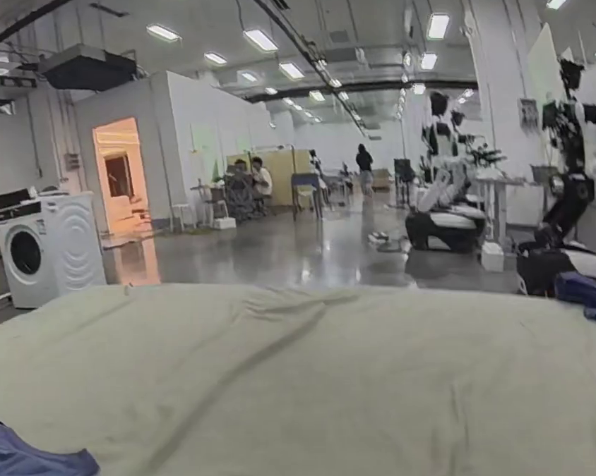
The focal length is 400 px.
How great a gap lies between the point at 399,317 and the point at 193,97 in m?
7.377

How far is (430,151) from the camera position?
13.364 ft

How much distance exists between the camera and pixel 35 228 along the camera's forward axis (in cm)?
241.1

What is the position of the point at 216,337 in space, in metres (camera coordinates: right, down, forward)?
(-0.146, 0.180, 0.705)

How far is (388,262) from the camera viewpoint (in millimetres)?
3760

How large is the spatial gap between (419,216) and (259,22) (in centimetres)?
529.3

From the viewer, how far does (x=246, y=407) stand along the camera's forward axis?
46.5cm

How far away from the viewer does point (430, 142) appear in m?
4.015

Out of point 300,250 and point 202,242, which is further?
point 202,242

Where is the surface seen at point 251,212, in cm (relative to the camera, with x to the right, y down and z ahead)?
(-76.9, -43.4, 691.7)

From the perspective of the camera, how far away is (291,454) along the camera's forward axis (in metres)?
0.372

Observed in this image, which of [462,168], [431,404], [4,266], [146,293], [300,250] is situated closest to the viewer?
[431,404]

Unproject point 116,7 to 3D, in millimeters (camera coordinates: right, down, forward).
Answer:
(-2790, -4441, 6279)

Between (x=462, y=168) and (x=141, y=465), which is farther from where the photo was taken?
(x=462, y=168)

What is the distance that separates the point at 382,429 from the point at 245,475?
17.0 centimetres

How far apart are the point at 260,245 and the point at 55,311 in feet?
13.352

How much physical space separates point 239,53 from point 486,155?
18.855 ft

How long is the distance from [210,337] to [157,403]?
247 millimetres

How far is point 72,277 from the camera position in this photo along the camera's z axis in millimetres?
2618

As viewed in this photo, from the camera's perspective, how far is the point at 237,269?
383.8 cm

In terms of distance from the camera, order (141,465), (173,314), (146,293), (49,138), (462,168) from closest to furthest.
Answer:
(141,465)
(173,314)
(146,293)
(462,168)
(49,138)

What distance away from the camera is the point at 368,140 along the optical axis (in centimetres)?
762.9

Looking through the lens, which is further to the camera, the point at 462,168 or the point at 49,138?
the point at 49,138
